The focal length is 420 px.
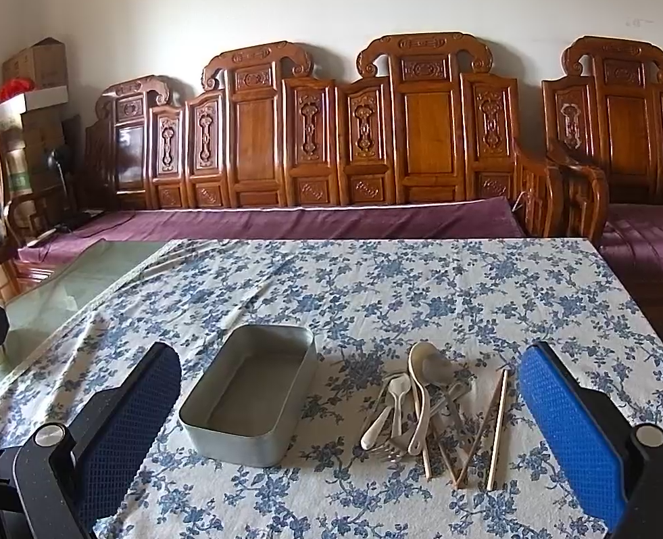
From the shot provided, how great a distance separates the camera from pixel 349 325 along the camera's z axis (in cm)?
65.9

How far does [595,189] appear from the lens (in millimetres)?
863

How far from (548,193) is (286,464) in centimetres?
83.7

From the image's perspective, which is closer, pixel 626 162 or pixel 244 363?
pixel 244 363

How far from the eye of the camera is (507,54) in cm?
131.9

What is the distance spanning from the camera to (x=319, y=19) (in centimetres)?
144.4

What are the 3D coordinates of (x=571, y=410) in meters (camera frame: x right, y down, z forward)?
(0.054, 0.033, 0.080)

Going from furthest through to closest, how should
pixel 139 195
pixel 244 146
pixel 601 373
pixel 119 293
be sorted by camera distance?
1. pixel 139 195
2. pixel 244 146
3. pixel 119 293
4. pixel 601 373

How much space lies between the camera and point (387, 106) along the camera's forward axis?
1.47m

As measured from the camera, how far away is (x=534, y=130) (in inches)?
55.43

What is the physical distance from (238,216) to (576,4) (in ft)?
5.19

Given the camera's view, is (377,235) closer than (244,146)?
Yes

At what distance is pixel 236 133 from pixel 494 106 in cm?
104.3

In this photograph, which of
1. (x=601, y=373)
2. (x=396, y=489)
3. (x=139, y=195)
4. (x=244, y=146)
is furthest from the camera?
(x=139, y=195)

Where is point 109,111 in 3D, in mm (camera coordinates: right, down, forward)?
(-1151, -781, 1807)

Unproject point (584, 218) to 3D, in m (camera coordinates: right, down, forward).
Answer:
(0.689, -0.126, 0.979)

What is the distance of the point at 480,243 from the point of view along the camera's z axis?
87.7 centimetres

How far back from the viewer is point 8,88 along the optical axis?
5.081 feet

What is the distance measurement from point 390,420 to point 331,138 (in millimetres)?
1279

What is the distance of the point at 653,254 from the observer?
0.86 m

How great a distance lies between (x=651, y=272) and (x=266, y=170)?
1418 mm

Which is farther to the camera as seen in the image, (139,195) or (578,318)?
(139,195)

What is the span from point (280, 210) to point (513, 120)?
3.111 ft
